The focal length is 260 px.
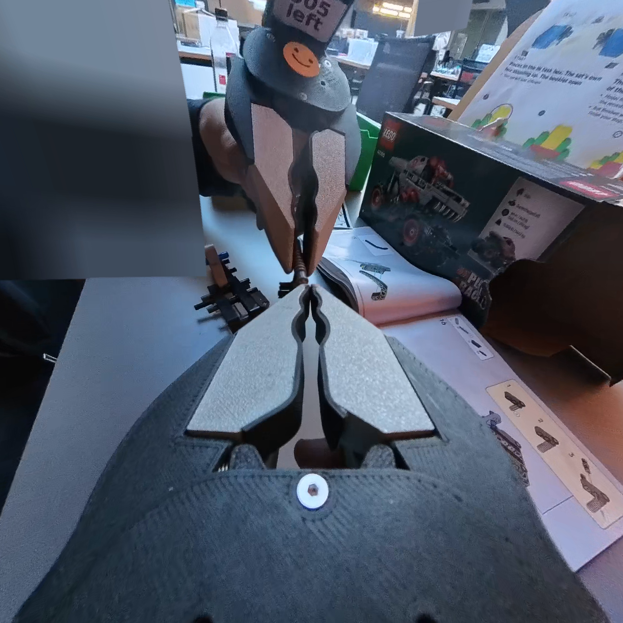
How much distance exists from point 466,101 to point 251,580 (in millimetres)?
562

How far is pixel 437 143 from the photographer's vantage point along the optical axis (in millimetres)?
278

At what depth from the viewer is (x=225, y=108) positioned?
15.4 centimetres

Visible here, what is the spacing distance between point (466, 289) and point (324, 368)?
0.266m

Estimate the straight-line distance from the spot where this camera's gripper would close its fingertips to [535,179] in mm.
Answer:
211

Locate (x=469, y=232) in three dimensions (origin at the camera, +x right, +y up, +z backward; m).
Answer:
(0.162, 0.081, -0.269)

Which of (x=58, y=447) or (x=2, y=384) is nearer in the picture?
(x=58, y=447)

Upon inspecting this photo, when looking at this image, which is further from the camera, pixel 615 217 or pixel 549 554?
pixel 615 217

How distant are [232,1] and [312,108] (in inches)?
264.88

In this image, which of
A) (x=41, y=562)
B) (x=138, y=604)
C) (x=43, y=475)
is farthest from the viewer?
(x=43, y=475)

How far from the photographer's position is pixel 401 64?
4.525 feet

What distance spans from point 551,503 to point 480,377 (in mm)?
93

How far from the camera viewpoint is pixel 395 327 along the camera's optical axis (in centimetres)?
26.6

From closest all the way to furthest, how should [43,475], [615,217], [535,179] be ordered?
[43,475]
[615,217]
[535,179]

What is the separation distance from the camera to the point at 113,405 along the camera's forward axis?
7.39 inches

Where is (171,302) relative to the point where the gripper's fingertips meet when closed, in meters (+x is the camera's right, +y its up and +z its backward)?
(-0.139, -0.005, -0.109)

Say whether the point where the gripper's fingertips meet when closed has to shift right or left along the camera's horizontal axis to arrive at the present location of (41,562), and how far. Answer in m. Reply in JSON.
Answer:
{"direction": "left", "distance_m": 0.136}

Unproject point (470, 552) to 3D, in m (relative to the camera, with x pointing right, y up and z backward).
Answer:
(0.026, -0.039, -0.043)

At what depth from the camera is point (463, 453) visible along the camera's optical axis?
0.060 meters

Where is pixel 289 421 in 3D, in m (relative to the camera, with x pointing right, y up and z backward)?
(-0.006, -0.030, -0.072)

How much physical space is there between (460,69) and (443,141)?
190.26 inches

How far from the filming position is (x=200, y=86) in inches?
40.78

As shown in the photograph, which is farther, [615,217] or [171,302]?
[171,302]

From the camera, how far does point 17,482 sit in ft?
0.500

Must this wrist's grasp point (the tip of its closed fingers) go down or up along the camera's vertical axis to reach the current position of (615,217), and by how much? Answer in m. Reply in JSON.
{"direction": "up", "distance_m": 0.051}

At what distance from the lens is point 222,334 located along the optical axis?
0.794 feet

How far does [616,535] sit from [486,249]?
0.224 metres
